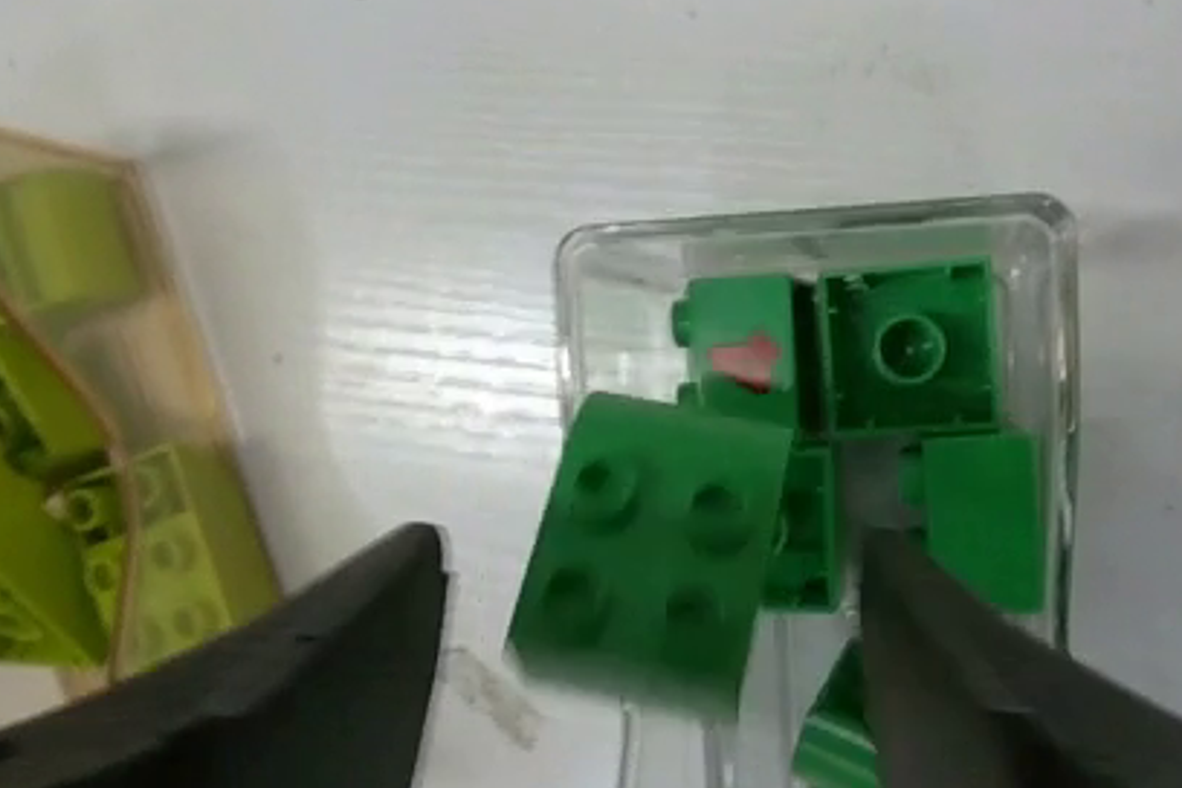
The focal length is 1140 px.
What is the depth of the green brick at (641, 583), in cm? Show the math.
Actual span: about 3.5 cm
Endpoints: (618, 693), (680, 407)
Span in pixels = sqrt((680 - 618)^2 + (693 - 407)^2) = 293 px
Depth = focal length * actual span / span in pixels = 1140 * 3.5 / 293 = 13.6 cm
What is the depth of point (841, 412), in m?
0.213
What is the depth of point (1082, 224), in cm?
22.5
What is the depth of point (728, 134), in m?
0.241
